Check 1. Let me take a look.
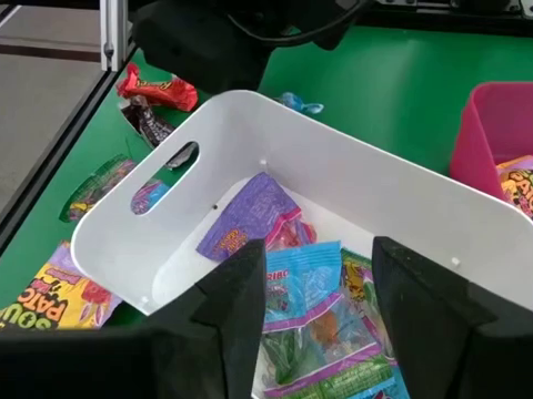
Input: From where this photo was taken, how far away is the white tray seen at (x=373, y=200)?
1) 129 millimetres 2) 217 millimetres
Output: 2
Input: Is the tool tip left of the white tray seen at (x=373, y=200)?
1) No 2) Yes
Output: 2
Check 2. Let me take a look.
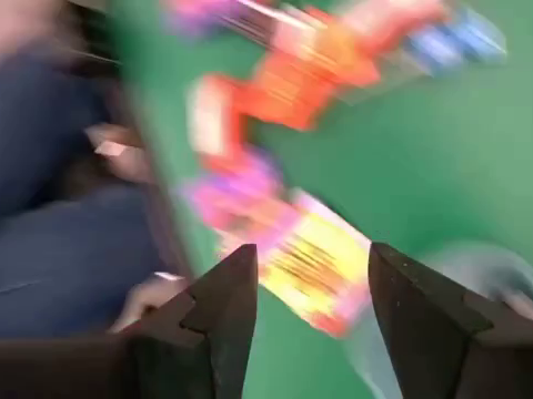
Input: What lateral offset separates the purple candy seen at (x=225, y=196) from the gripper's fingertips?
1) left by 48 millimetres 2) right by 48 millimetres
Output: 1
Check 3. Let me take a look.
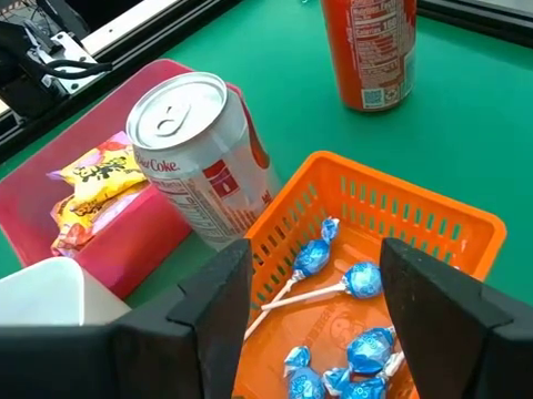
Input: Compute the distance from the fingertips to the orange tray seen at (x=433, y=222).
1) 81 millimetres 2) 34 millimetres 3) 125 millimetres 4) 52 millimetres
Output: 3
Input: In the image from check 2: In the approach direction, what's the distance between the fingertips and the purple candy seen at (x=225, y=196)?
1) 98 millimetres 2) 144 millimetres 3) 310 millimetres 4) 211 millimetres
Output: 2
